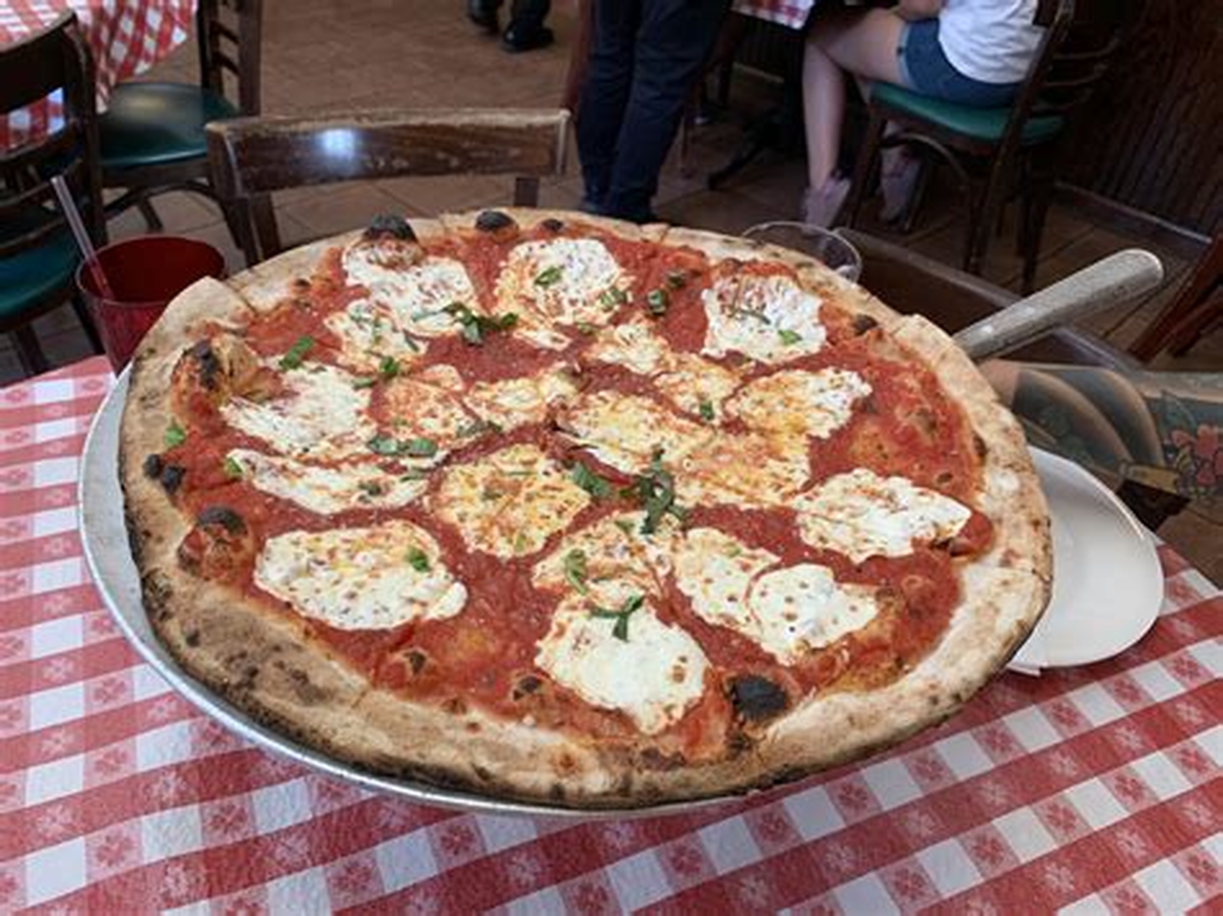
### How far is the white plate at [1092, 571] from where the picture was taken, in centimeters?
76.6 cm

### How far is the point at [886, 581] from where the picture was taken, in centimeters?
71.8 cm

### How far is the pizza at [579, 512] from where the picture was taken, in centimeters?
75.2 cm

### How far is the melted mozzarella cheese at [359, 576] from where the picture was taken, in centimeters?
68.8 cm

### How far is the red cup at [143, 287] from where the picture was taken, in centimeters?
84.5 cm

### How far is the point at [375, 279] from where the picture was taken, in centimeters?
87.8 cm

